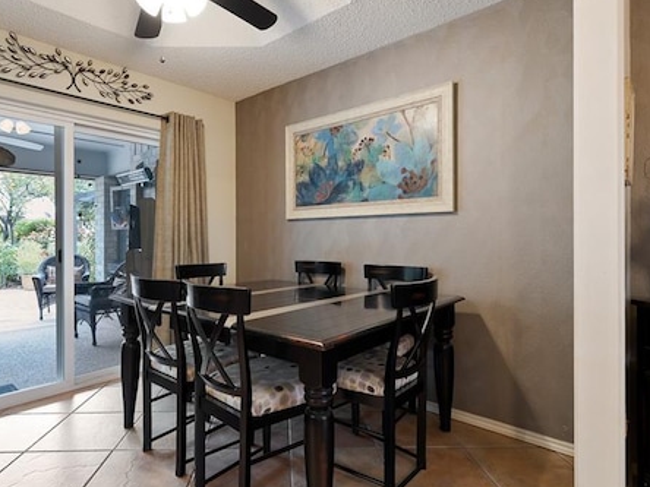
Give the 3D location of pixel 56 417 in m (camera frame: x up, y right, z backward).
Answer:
(-1.14, -1.77, -2.35)

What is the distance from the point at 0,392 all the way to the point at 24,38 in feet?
8.32

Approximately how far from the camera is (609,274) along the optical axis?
1.49 m

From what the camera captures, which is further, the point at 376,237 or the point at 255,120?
the point at 255,120

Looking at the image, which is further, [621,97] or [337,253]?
[337,253]

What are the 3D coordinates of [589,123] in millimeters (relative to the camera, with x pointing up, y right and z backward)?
(452, 984, -1539)

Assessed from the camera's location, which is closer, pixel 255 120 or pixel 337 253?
pixel 337 253

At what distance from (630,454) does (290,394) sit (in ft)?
5.33

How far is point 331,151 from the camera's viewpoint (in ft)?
10.4

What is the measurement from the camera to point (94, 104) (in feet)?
9.48

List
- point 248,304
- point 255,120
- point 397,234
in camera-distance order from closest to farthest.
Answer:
1. point 248,304
2. point 397,234
3. point 255,120

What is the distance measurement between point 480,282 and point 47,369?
3414mm

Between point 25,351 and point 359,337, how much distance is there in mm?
3417

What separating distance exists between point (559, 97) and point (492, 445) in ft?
6.42

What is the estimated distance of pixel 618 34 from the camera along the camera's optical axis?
151 centimetres

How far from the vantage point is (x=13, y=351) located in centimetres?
322

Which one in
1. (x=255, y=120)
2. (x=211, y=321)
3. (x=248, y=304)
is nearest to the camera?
(x=248, y=304)

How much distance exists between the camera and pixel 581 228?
1548 millimetres

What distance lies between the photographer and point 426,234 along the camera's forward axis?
2685 millimetres

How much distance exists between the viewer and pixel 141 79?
10.5ft

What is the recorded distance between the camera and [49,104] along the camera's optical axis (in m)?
2.65

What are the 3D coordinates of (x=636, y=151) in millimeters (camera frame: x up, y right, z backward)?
(456, 1525, -2045)

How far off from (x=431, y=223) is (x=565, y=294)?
859mm
